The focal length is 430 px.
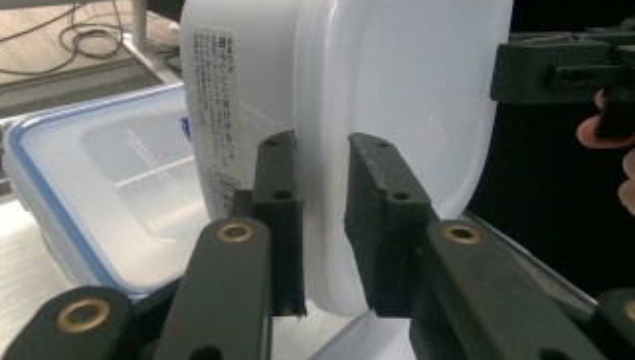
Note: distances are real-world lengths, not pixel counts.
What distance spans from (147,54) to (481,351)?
2038mm

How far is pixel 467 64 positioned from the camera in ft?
0.58

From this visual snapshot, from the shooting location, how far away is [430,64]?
0.542ft

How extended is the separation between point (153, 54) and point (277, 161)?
1.99m

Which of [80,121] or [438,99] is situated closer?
[438,99]

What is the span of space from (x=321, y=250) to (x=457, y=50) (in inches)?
4.01

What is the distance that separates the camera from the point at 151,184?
0.617 feet

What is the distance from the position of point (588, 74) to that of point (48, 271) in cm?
26.8

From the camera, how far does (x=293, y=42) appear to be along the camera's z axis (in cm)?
11.4

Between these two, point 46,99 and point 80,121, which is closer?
point 80,121

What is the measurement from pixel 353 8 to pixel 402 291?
67 mm

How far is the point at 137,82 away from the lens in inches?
68.73

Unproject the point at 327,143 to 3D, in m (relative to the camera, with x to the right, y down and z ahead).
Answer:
(0.002, -0.009, 0.111)

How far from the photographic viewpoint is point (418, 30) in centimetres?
15.1

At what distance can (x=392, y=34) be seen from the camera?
0.14 meters

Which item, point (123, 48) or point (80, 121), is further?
point (123, 48)

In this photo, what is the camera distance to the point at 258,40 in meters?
0.12

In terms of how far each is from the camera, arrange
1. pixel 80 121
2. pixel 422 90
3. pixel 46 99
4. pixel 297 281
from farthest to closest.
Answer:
pixel 46 99 → pixel 80 121 → pixel 422 90 → pixel 297 281

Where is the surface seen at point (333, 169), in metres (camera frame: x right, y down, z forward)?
(0.004, -0.003, 0.113)

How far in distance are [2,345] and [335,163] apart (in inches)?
7.20

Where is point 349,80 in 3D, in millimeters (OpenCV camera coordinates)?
(8, -26, 112)

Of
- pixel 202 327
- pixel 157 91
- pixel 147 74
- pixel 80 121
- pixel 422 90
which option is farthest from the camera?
pixel 147 74

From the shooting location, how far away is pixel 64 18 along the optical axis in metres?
1.90
